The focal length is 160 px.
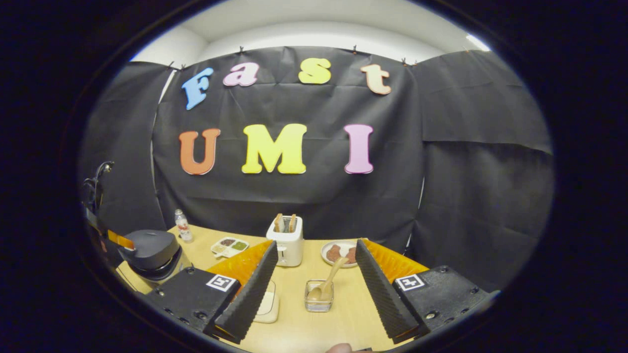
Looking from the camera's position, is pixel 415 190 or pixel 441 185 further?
pixel 415 190

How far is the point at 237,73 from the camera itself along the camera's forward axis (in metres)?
0.765

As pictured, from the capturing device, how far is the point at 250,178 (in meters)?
0.852

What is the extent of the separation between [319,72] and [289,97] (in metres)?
0.294

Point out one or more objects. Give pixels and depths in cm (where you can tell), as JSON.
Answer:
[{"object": "holder", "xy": [318, 298], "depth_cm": 31.7}, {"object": "cooker", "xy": [152, 246]}]

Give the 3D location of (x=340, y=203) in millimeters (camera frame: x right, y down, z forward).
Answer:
(155, 177, 910)

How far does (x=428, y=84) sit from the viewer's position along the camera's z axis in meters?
0.721

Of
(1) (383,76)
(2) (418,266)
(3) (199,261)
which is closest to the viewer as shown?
(2) (418,266)

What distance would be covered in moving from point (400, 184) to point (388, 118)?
48.4 centimetres

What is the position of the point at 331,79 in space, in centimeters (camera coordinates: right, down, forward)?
(10.8, -71.2, 85.9)

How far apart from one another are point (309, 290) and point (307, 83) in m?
1.146

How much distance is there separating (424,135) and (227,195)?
51.88 inches

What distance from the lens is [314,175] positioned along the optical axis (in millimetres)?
886

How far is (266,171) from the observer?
0.864 m

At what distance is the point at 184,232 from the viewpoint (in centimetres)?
53.6

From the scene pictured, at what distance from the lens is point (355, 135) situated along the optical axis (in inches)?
34.73

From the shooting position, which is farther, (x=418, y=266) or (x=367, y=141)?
(x=367, y=141)

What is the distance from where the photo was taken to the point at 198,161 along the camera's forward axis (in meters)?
0.791
